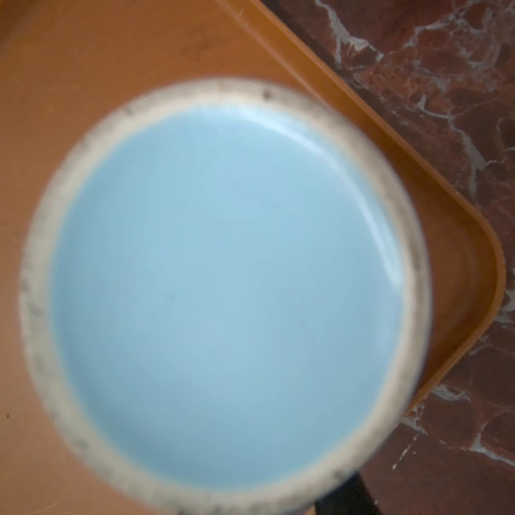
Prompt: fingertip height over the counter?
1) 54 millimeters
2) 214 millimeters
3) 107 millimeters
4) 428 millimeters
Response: 1)

